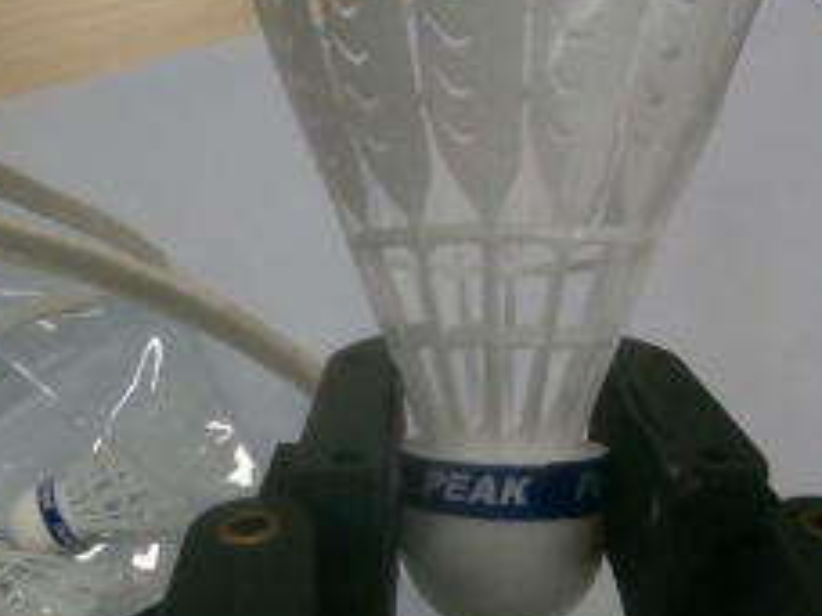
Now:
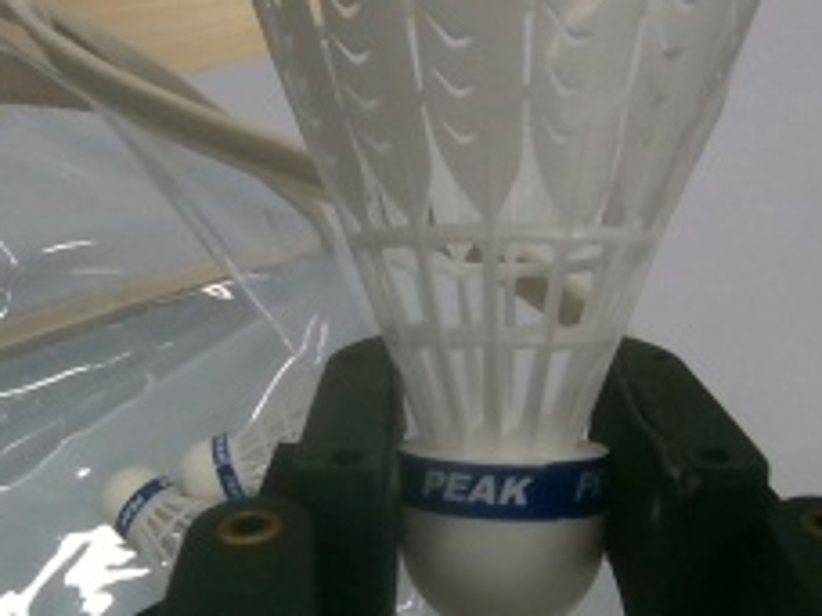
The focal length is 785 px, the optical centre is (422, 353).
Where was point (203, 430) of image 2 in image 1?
[35, 476]
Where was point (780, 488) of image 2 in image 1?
hidden
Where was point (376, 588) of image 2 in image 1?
on the gripper
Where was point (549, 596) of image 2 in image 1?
on the gripper
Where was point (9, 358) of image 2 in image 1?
out of view
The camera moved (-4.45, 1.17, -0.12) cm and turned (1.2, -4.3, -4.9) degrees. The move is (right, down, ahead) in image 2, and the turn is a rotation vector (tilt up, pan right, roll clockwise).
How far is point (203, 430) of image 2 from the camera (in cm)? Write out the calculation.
In image 1: (35, 476)
Lens distortion: small
Without the rotation = (35, 476) rotated by (-1.2, 4.3, 4.9) degrees = (95, 458)
Disparity in x = 95 - 203 = -108 px
Pixels from centre = 95 - 422 = -327 px
Depth = (focal length × move right - pixels from centre × move ahead) / disparity = (785 × (-4.45) - (-327) × (-0.12)) / (-108) = (-3493.25 - 39.24) / (-108) = -3532.49 / (-108) = 32.7 cm
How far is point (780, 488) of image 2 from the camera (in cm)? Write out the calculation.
In image 1: hidden, so can't triangulate
Depth by eye ≈ 37.5 cm
